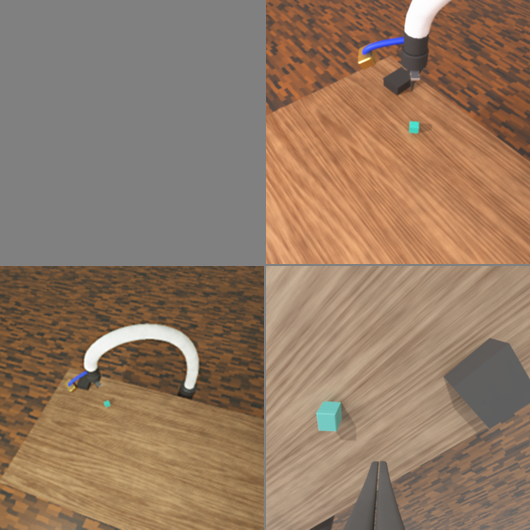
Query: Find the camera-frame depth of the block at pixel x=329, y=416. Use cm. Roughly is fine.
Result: approximately 18 centimetres
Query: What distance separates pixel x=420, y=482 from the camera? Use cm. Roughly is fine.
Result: approximately 140 centimetres
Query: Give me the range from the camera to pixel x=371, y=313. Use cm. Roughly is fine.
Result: approximately 16 centimetres
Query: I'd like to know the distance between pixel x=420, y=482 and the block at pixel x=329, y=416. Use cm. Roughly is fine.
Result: approximately 143 centimetres
